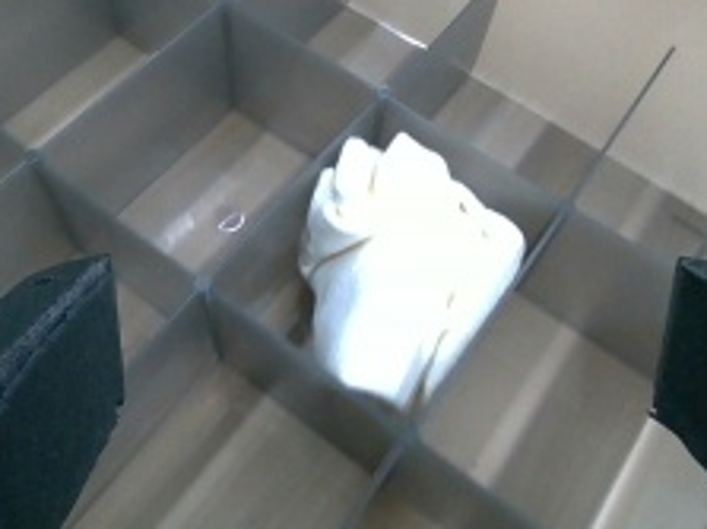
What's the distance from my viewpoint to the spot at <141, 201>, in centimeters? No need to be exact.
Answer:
approximately 23 cm
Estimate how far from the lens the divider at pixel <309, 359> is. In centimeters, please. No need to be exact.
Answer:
approximately 16 cm
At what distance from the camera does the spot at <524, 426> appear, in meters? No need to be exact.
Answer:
approximately 0.20 m
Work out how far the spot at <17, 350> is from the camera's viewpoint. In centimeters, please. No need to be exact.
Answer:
approximately 7 cm
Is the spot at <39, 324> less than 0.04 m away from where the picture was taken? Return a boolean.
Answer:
false
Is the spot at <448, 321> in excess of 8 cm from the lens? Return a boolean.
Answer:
true
